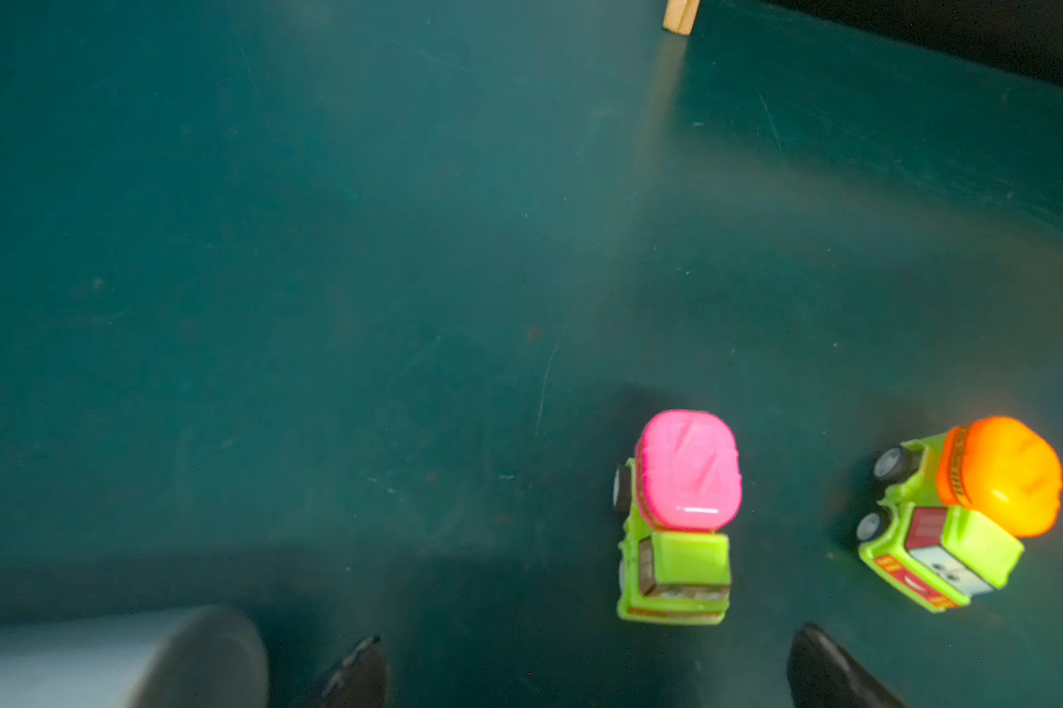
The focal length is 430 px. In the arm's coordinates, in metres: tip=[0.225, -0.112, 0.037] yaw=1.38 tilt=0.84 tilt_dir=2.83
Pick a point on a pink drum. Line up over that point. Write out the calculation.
Pink drum: pixel (677, 518)
Going straight down, the gripper lands at: (566, 638)
Gap right in the picture ~ 0.024 m
Gap up in the picture ~ 0.027 m
Picture right, in the arm's axes = (cos(yaw), sin(yaw)) = (cos(1.38), sin(1.38)) = (0.190, 0.982)
Picture up, in the arm's axes = (-sin(yaw), cos(yaw)) = (-0.982, 0.190)
Move = gap right * picture right + gap up * picture up = 0.024 * (0.190, 0.982) + 0.027 * (-0.982, 0.190) = (-0.022, 0.029) m
Target = tip + move = (0.225, -0.112) + (-0.022, 0.029) = (0.203, -0.083) m
Distance to move = sqrt((-0.022)**2 + 0.029**2) = 0.036 m
Lined up before the move (within 0.02 m)? 0.036 >= 0.02, so no
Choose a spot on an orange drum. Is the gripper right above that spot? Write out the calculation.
Orange drum: pixel (1007, 475)
Going straight down, the gripper lands at: (566, 638)
Gap right in the picture ~ 0.118 m
Gap up in the picture ~ 0.038 m
Picture right, in the arm's axes = (cos(yaw), sin(yaw)) = (cos(1.38), sin(1.38)) = (0.190, 0.982)
Picture up, in the arm's axes = (-sin(yaw), cos(yaw)) = (-0.982, 0.190)
Move = gap right * picture right + gap up * picture up = 0.118 * (0.190, 0.982) + 0.038 * (-0.982, 0.190) = (-0.015, 0.123) m
Target = tip + move = (0.225, -0.112) + (-0.015, 0.123) = (0.210, 0.011) m
Distance to move = sqrt((-0.015)**2 + 0.123**2) = 0.124 m
Lined up (within 0.02 m)? 0.124 >= 0.02, so no
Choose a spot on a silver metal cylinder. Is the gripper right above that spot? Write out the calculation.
Silver metal cylinder: pixel (107, 679)
Going straight down, the gripper lands at: (566, 638)
Gap right in the picture ~ -0.086 m
Gap up in the picture ~ 0.000 m
Picture right, in the arm's axes = (cos(yaw), sin(yaw)) = (cos(1.38), sin(1.38)) = (0.190, 0.982)
Picture up, in the arm's axes = (-sin(yaw), cos(yaw)) = (-0.982, 0.190)
Move = gap right * picture right + gap up * picture up = -0.086 * (0.190, 0.982) + 0.000 * (-0.982, 0.190) = (-0.016, -0.084) m
Target = tip + move = (0.225, -0.112) + (-0.016, -0.084) = (0.209, -0.196) m
Distance to move = sqrt((-0.016)**2 + (-0.084)**2) = 0.086 m
Lined up (within 0.02 m)? 0.086 >= 0.02, so no
